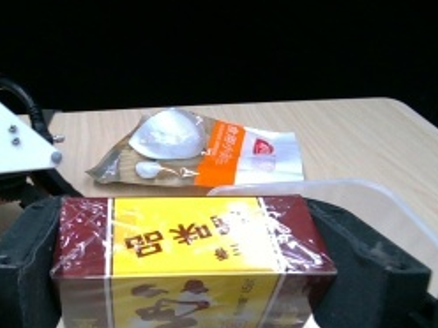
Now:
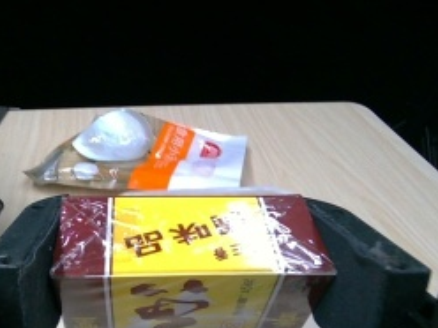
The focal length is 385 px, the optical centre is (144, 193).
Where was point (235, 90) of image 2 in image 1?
[257, 89]
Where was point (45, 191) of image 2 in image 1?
[104, 189]
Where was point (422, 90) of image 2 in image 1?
[437, 85]
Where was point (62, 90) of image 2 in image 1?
[89, 93]
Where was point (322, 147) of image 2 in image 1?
[366, 141]
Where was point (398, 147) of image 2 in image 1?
out of view
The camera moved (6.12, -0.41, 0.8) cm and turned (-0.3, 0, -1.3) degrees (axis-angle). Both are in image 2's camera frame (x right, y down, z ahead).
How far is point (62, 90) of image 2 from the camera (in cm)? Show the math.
Match in image 1: (89, 93)
Lens distortion: small
With the camera's turn undone = (89, 93) rotated by (0.3, 0, 1.3) degrees = (91, 90)
Shift in x = 91 - 62 = 29 px
Pixels from centre = 91 - 144 = -53 px
Depth = (focal length * move right - pixels from centre * move ahead) / shift = (385 * 6.12 - (-53) * 0.8) / 29 = (2356.2 - (-42.4)) / 29 = 2398.6 / 29 = 82.7 cm
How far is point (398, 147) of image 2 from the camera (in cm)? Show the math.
Match in image 1: out of view, so can't triangulate
Estimated depth ≈ 47.6 cm
